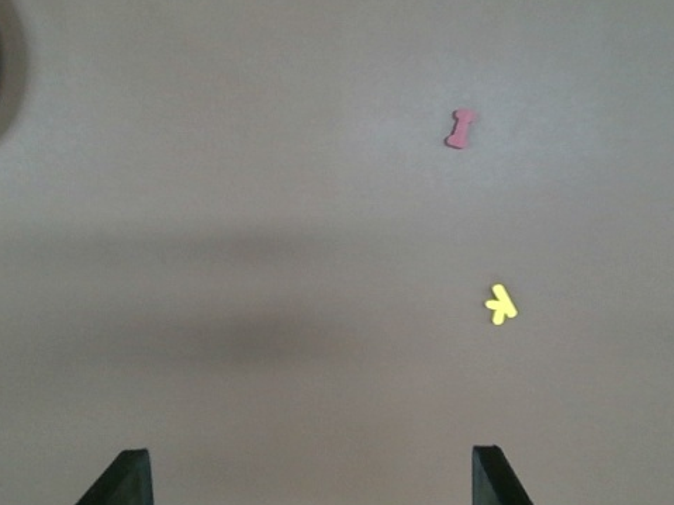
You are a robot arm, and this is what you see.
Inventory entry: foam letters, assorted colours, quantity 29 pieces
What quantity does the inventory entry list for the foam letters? The entry lists 29 pieces.
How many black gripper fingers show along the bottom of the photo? Two fingers
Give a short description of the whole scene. A plain grey-brown surface fills the view, with a small pinkish-red piece and a small yellow piece lying on the right side. Dark gripper tips poke in at the bottom edge, and there is a dark rounded shape at the upper left edge. Soft shadows fall across the left part of the surface.
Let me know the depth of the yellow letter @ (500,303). 48.4cm
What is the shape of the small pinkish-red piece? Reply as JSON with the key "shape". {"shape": "a short bar with wider ends, like a capital I"}
